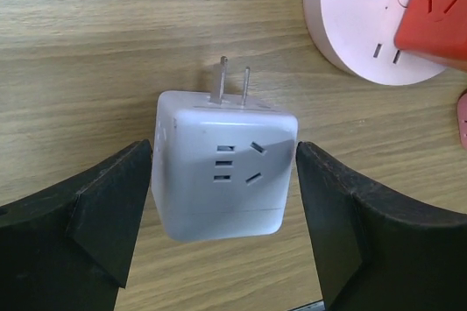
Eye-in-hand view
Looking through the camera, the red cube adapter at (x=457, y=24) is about 6 inches away.
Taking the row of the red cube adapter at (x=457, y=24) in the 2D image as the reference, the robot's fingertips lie below it.
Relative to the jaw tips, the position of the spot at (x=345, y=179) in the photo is lower.
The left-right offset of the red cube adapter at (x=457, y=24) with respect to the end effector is 4 inches to the right.
